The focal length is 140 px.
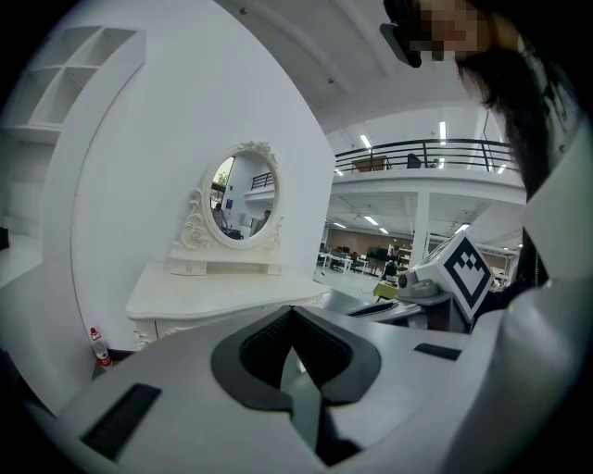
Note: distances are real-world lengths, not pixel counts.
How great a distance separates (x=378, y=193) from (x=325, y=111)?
2.929 m

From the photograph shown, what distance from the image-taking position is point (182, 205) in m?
0.616

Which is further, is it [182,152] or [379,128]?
[379,128]

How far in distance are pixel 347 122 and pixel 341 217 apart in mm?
3141

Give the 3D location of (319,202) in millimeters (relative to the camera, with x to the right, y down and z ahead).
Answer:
(242, -336, 1327)

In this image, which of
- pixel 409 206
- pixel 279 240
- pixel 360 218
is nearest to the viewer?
pixel 279 240

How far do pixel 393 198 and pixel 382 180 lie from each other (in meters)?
0.591

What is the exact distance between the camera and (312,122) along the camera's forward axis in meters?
1.156

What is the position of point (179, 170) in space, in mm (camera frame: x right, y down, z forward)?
(-607, -348, 571)

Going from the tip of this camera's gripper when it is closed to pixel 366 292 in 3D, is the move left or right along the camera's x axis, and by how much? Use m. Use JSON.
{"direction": "right", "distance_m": 1.961}

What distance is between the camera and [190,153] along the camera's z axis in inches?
23.14

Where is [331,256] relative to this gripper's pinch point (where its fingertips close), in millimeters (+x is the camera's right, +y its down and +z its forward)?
(1381, 716, 5020)

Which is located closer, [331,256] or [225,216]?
[225,216]

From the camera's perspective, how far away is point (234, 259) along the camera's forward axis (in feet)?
2.364

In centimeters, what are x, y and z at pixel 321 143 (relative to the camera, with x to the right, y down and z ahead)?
(28.6, -96.3, 127.7)

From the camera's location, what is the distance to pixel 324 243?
205.46 inches

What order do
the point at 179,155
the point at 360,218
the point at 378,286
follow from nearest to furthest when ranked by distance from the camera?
1. the point at 179,155
2. the point at 378,286
3. the point at 360,218

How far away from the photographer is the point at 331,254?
5.303m

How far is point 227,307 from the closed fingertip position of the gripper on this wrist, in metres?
0.431

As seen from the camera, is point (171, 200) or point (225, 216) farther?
point (225, 216)

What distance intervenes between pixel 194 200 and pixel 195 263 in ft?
1.043

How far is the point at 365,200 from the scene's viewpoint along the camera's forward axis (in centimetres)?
369.1

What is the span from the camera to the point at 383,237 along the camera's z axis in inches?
205.10

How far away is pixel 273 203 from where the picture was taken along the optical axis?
0.977m

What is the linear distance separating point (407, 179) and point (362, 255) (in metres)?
3.694

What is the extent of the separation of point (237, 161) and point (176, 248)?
608 millimetres

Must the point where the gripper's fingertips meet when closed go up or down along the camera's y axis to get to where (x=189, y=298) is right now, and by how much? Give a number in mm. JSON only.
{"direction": "down", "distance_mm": 160}
